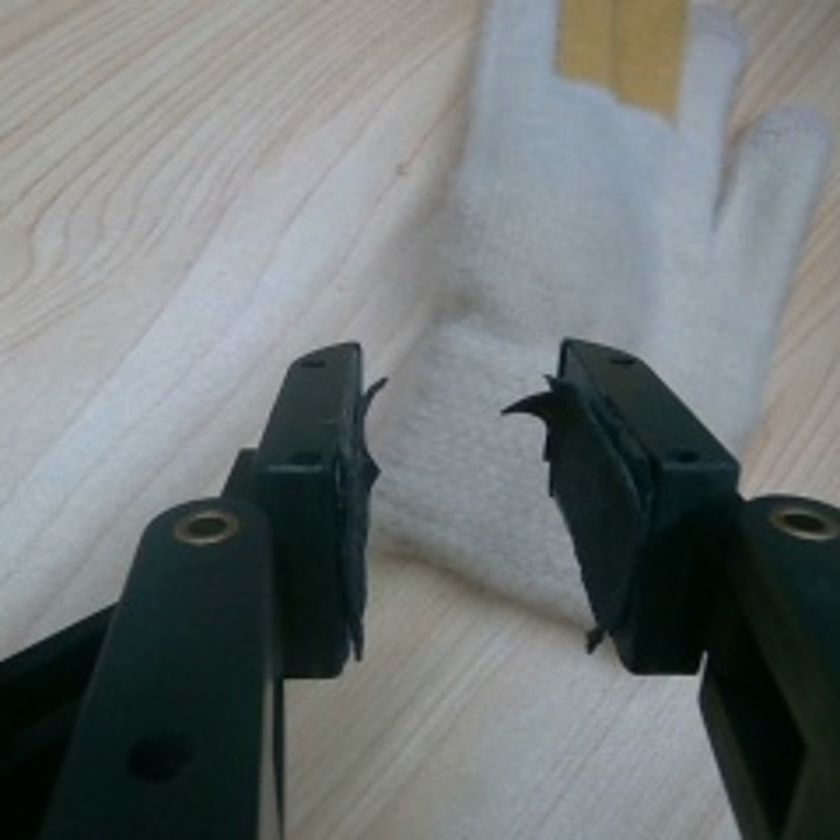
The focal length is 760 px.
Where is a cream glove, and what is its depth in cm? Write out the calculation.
Location: (596, 246)
Edge pixels: (424, 257), (773, 347)
Apparent size = sqrt((773 - 424)^2 + (347 - 257)^2) = 360 px
Real size: about 9.5 cm
Distance from the camera = focal length * real size / apparent size = 760 * 9.5 / 360 = 20.1 cm
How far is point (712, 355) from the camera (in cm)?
19.5
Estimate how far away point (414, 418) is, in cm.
17.7
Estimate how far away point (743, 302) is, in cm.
20.3
